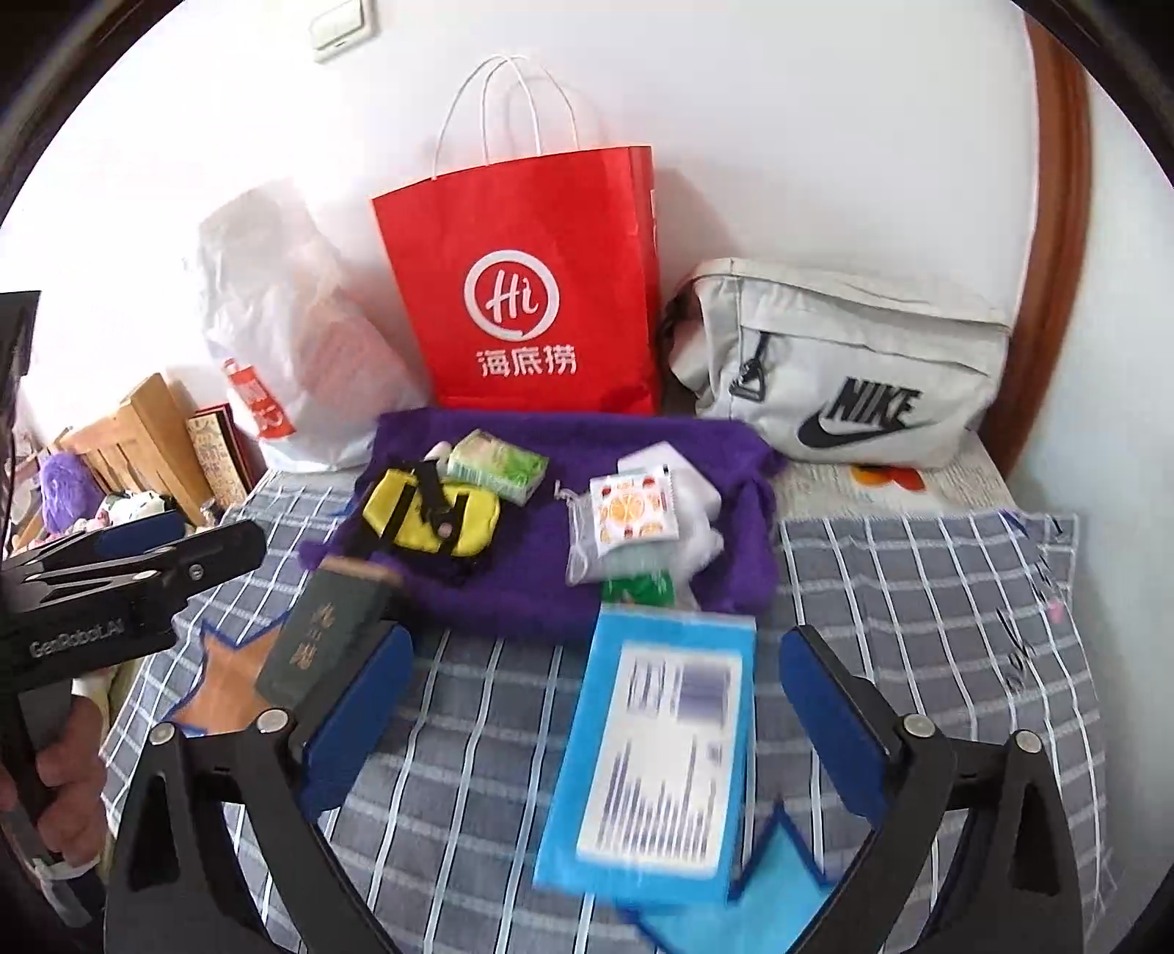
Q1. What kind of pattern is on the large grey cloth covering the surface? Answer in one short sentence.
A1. The grey cloth has a checked pattern of white lines, with some star-like shapes.

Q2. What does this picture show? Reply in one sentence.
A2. Black grippers with blue pads reach over a bed-like surface with a checked cloth, where small packets and a pouch lie on a purple cloth in front of several bags leaning against a wall.

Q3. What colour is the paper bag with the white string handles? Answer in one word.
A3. Red

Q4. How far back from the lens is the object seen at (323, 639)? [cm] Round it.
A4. Roughly 24 cm

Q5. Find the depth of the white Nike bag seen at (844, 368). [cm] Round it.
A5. Roughly 33 cm

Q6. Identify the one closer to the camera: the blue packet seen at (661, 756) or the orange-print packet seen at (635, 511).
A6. The blue packet

